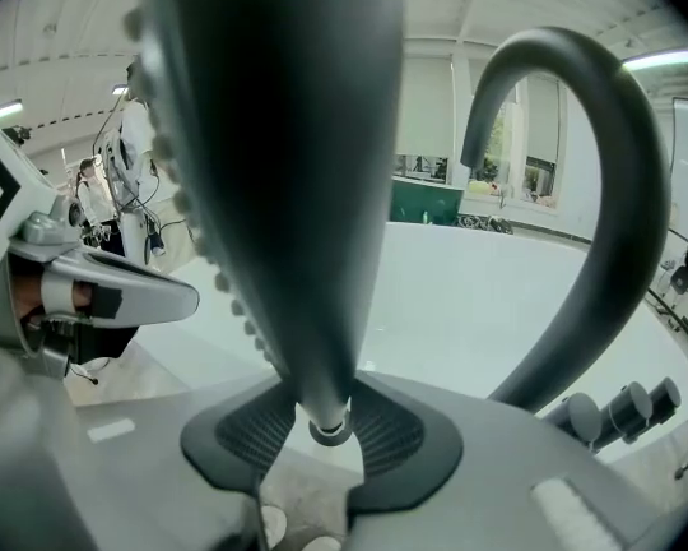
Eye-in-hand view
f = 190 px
The spot at (458, 383) closer than the spot at (475, 324)? Answer yes or no.
yes
Judging by depth only, is the spot at (447, 217) nearer to the viewer than the spot at (477, 338)? Answer yes or no.
no
Need depth of the spot at (426, 254) from the camera. Answer in cm.
70.7cm
distance from camera to the spot at (473, 244)? Answer in cm.
64.6cm
Distance of the spot at (466, 271) from the lens? Answer in cm.
67.6cm
Let me check the distance from the spot at (473, 244) to the spot at (477, 338). Answer in cm.
39.6cm
